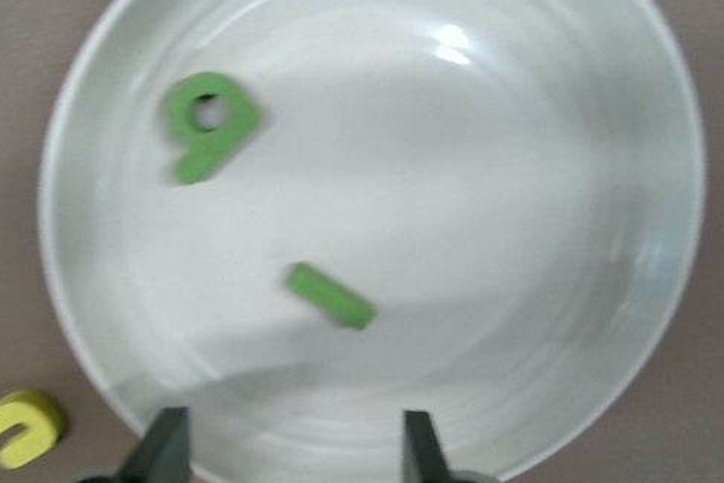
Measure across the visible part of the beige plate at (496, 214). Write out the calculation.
Physical span ≈ 19.5 cm
Edges: (48, 283), (695, 95)
Span in the image = √((695 - 48)² + (283 - 95)²) = 674 px
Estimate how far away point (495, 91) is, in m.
0.182
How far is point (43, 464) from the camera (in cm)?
21.2
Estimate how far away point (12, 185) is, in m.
0.182
